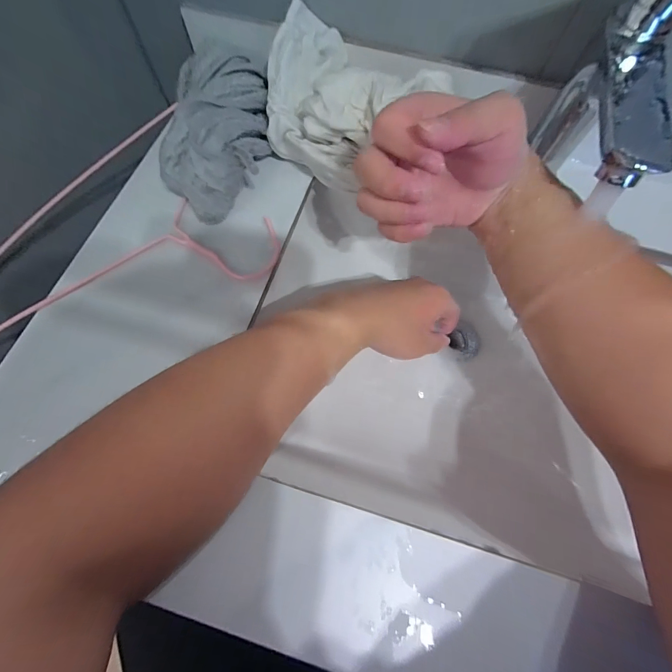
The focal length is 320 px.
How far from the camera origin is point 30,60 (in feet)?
1.091

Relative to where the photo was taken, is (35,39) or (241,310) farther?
(35,39)

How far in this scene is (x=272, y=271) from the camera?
29.6 centimetres

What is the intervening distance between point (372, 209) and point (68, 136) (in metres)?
0.420

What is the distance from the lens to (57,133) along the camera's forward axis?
0.378m

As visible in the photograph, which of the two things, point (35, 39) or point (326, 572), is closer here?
point (326, 572)

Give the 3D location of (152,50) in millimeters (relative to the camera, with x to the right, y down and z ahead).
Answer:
(-220, -343, 384)

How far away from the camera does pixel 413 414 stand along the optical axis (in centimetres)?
37.4

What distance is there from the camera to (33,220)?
307mm

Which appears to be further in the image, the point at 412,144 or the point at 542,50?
the point at 542,50

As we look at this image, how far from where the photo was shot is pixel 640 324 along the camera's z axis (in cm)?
19.9

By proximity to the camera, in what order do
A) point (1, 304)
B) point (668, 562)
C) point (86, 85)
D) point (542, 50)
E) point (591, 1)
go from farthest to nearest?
point (86, 85), point (1, 304), point (542, 50), point (591, 1), point (668, 562)

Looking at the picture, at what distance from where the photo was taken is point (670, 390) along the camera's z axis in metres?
0.191

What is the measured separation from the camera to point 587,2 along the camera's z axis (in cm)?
25.2

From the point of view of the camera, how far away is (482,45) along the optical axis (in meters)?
0.290

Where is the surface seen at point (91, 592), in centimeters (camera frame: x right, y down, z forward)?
(-11.7, 12.3, 15.3)

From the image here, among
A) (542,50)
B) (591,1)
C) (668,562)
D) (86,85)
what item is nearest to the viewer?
(668,562)

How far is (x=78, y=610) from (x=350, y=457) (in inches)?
8.84

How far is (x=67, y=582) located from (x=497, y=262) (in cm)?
33.1

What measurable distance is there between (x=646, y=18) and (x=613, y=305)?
0.197 metres

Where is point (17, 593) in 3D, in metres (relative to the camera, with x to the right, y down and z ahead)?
(-0.131, 0.106, 0.131)

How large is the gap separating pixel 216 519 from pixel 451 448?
25.5 centimetres

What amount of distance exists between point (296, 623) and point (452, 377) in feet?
0.952
